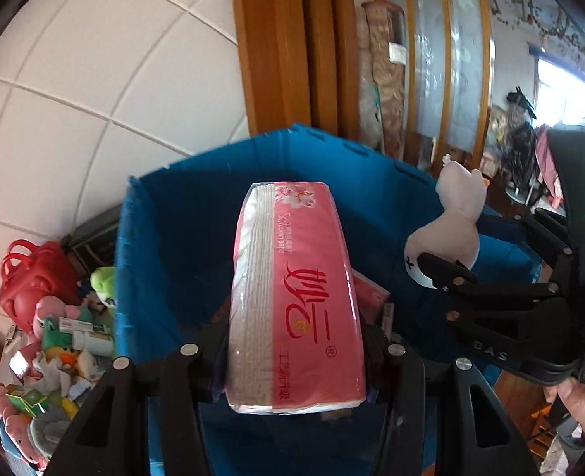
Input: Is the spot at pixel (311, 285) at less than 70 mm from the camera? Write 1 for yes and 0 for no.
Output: 0
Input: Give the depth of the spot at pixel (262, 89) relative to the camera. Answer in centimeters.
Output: 67.0 cm
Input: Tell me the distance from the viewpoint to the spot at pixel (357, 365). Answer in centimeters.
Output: 7.5 cm
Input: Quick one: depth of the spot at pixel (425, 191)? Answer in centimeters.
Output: 30.4 cm
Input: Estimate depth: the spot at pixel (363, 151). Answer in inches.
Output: 15.0 in
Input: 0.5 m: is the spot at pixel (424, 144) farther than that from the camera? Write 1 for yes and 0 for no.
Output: 1
